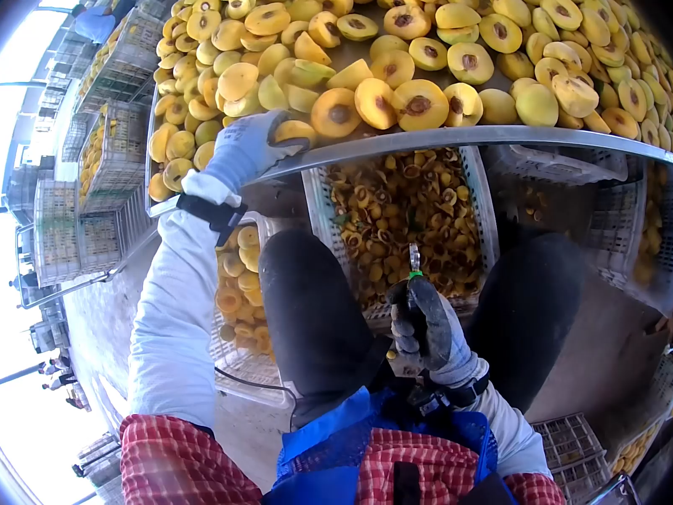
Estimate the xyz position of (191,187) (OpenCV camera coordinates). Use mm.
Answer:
(-157, -72, 244)

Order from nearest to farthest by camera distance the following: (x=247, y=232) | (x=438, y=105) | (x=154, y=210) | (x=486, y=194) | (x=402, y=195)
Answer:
(x=438, y=105) → (x=486, y=194) → (x=154, y=210) → (x=402, y=195) → (x=247, y=232)

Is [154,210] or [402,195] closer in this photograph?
[154,210]

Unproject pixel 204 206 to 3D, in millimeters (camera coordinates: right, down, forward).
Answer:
(-146, -52, 257)

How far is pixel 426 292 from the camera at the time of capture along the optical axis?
0.847 ft

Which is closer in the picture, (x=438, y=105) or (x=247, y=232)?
(x=438, y=105)

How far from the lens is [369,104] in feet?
0.952

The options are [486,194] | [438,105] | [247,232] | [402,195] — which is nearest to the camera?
[438,105]

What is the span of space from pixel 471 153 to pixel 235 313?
2.557 feet

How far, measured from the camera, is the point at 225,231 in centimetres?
32.1

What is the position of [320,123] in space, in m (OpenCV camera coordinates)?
(-0.021, -0.173, 0.315)

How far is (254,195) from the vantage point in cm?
87.9

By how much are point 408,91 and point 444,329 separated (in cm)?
29.3

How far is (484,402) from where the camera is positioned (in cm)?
23.7

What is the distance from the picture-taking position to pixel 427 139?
27.3cm

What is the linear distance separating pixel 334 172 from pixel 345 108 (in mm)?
268

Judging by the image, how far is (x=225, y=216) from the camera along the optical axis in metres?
0.299

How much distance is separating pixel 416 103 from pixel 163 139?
47.6 cm

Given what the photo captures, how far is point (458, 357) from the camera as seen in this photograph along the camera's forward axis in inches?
9.84

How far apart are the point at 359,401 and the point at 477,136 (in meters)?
0.343

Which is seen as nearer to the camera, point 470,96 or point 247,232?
point 470,96

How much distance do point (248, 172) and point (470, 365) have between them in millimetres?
342

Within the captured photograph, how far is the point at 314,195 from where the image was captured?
0.524 meters
